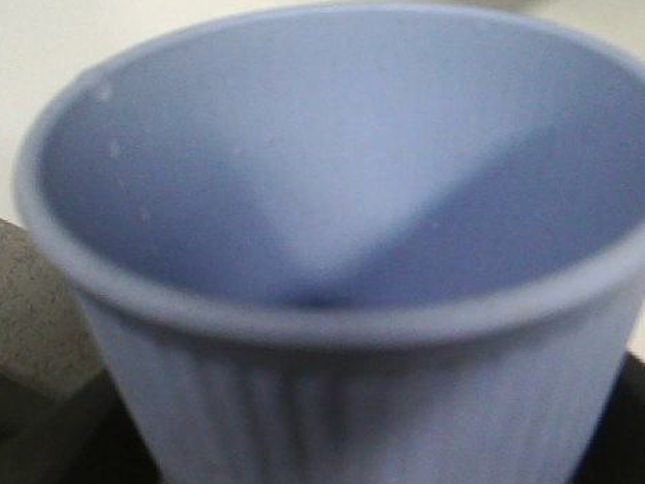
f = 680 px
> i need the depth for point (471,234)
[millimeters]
125 millimeters
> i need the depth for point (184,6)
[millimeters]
371 millimeters
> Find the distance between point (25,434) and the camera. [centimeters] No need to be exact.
9 centimeters
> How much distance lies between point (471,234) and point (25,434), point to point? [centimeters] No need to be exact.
8 centimeters
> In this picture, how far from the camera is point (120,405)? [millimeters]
94 millimeters
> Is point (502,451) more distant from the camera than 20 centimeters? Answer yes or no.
No
